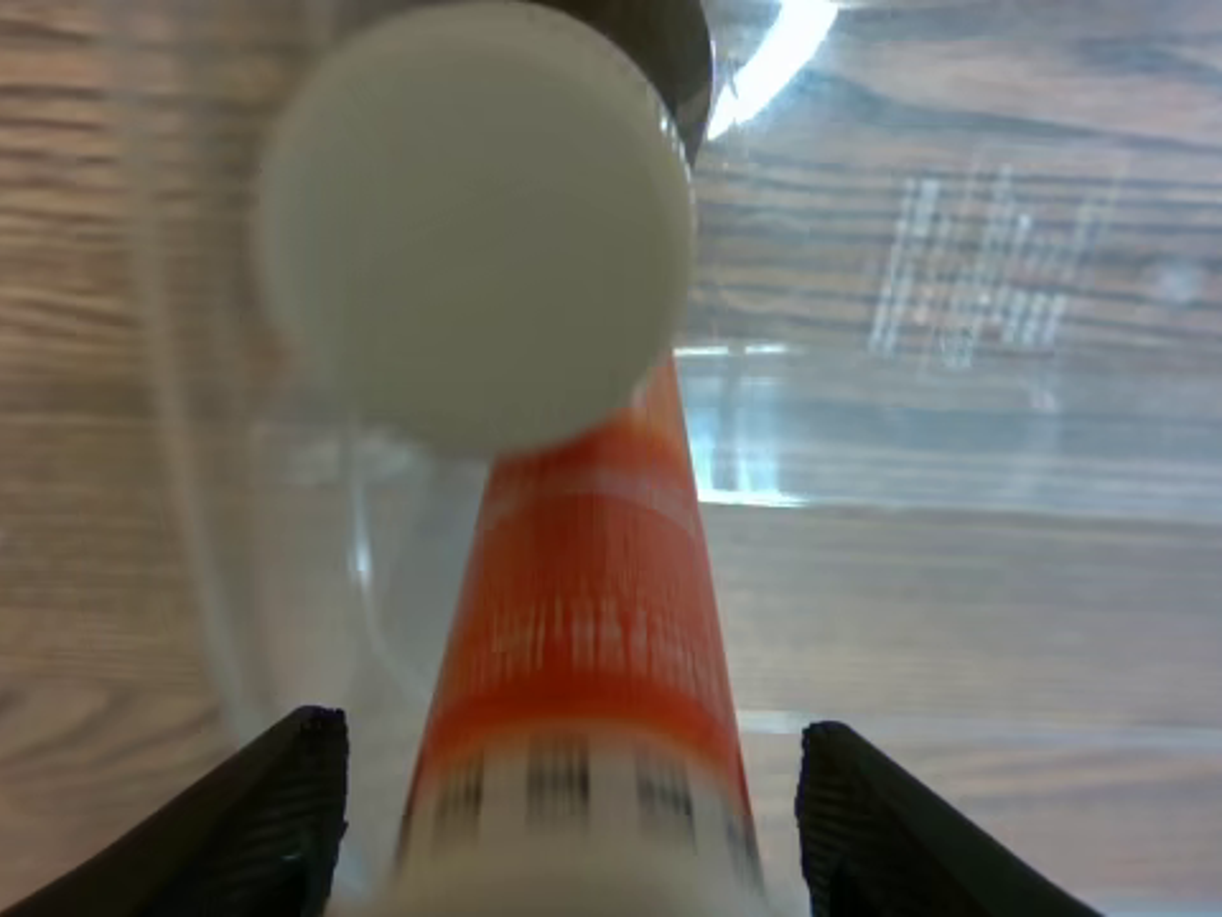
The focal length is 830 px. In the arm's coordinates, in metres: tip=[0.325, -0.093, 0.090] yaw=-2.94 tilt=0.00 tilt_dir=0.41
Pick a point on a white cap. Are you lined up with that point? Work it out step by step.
White cap: at (477, 215)
Going straight down, the gripper lands at: (568, 414)
Offset right in the image ~ -0.004 m
Offset up in the image ~ 0.064 m
Image right, in the arm's axes = (cos(yaw), sin(yaw)) = (cos(-2.94), sin(-2.94)) = (-0.980, -0.200)
Image up, in the arm's axes = (-sin(yaw), cos(yaw)) = (0.200, -0.980)
Move = offset right * image right + offset up * image up = -0.004 * (-0.980, -0.200) + 0.064 * (0.200, -0.980) = (0.017, -0.062) m
Goal = tip + move = (0.325, -0.093) + (0.017, -0.062) = (0.342, -0.155) m
Distance to move = sqrt(0.017**2 + (-0.062)**2) = 0.064 m
Lined up (within 0.02 m)? 0.064 >= 0.02, so no
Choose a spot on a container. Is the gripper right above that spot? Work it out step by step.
Container: at (1032, 378)
Going straight down, the gripper lands at: (568, 414)
Offset right in the image ~ 0.101 m
Offset up in the image ~ 0.010 m
Image right, in the arm's axes = (cos(yaw), sin(yaw)) = (cos(-2.94), sin(-2.94)) = (-0.980, -0.200)
Image up, in the arm's axes = (-sin(yaw), cos(yaw)) = (0.200, -0.980)
Move = offset right * image right + offset up * image up = 0.101 * (-0.980, -0.200) + 0.010 * (0.200, -0.980) = (-0.097, -0.030) m
Goal = tip + move = (0.325, -0.093) + (-0.097, -0.030) = (0.228, -0.123) m
Distance to move = sqrt((-0.097)**2 + (-0.030)**2) = 0.102 m
Lined up (within 0.02 m)? 0.102 >= 0.02, so no
